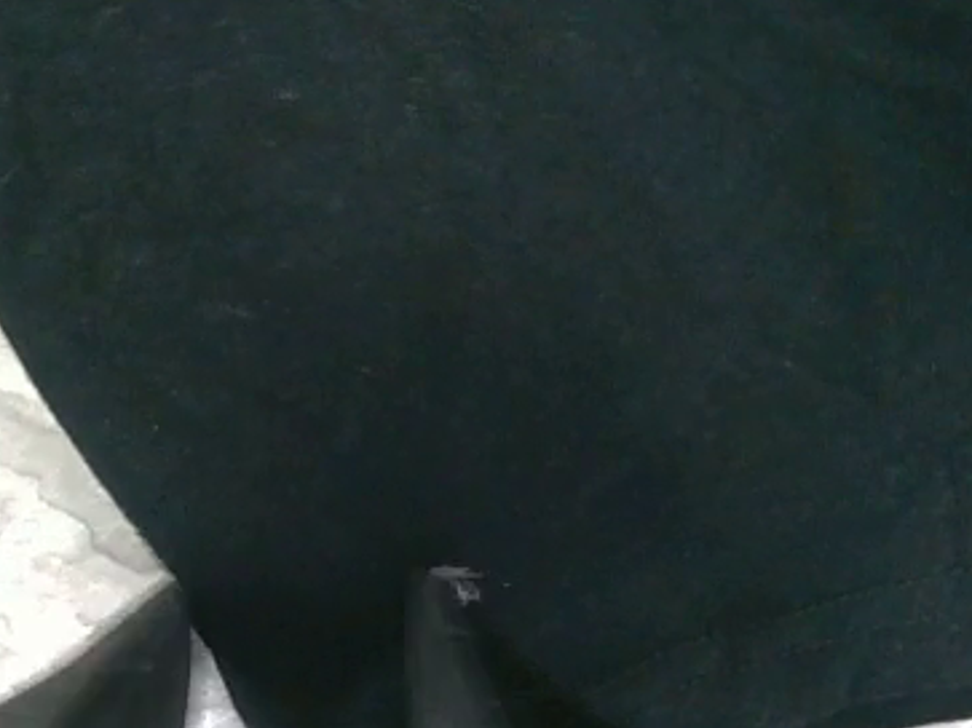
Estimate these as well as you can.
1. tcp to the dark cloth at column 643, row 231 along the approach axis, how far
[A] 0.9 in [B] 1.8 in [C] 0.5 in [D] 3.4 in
A
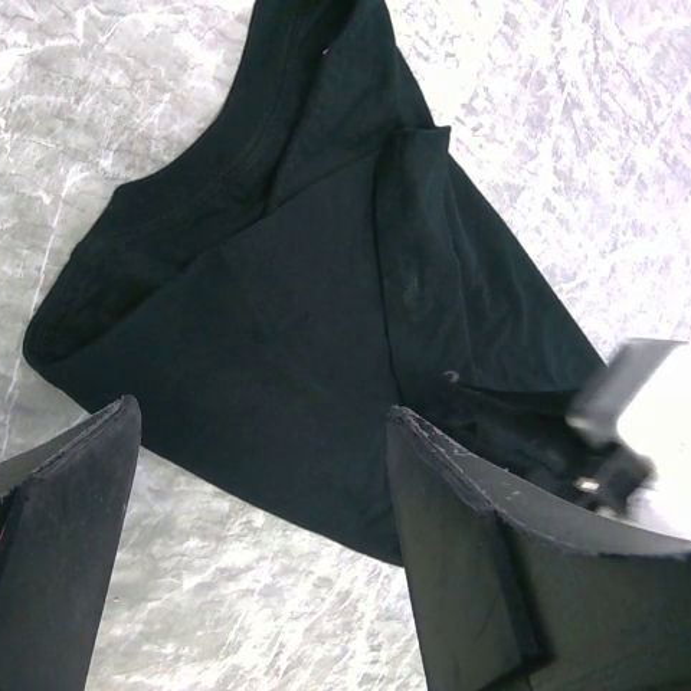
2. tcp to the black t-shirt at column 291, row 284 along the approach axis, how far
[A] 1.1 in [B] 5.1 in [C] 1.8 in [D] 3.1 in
B
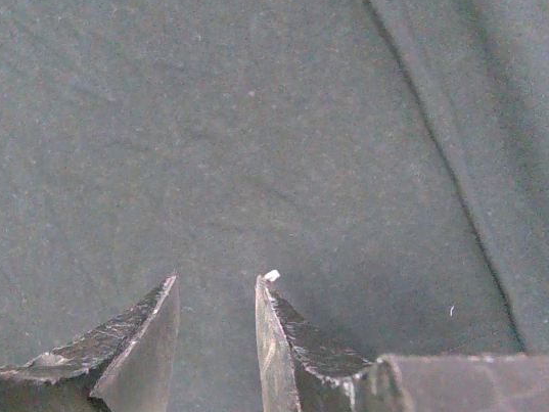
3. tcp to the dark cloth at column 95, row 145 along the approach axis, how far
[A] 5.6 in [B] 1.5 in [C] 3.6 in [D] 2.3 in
C
